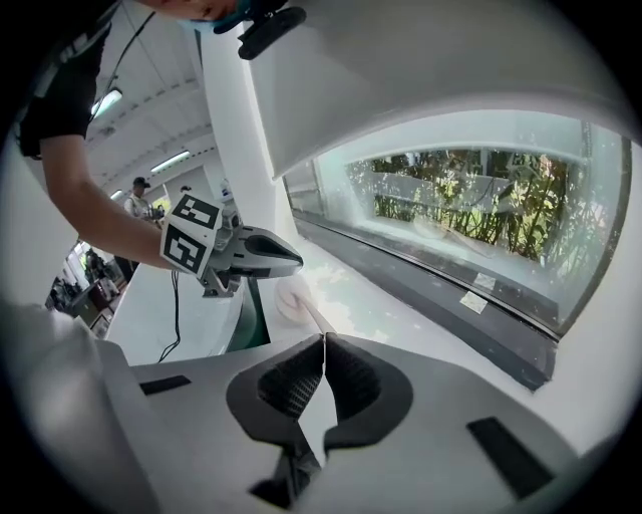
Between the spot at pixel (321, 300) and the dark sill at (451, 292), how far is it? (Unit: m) 0.280
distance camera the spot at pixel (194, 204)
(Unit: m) 0.152
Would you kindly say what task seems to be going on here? Someone seems to be using hand-held grippers to handle something on a white surface.
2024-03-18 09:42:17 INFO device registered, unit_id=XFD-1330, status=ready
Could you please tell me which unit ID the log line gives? XFD-1330
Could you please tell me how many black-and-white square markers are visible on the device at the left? Two markers
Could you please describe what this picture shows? A fisheye view past a pair of black gripper jaws shows a person's arm with another gripper bearing printed markers, beside a white surface and a window with green plants outside.
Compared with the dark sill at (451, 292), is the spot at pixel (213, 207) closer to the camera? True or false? true
